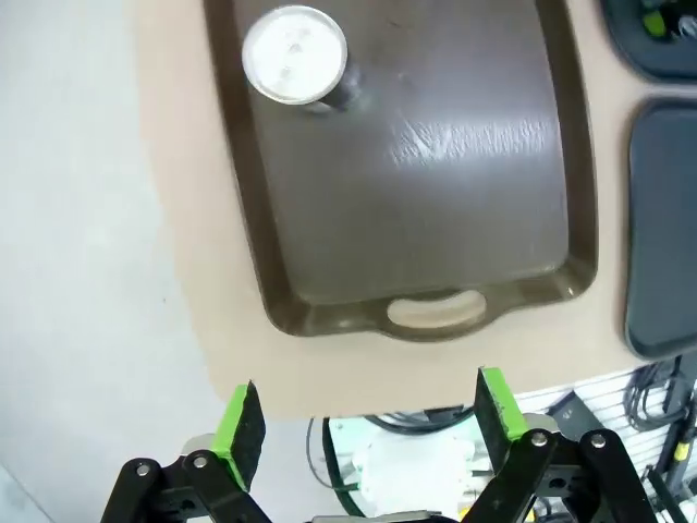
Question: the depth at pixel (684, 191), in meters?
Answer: 0.285 m

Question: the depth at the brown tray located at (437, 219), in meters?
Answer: 0.318 m

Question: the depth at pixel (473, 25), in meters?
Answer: 0.264 m

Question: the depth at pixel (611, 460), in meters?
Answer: 0.076 m

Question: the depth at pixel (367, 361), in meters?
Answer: 0.370 m

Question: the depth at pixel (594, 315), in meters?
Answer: 0.337 m

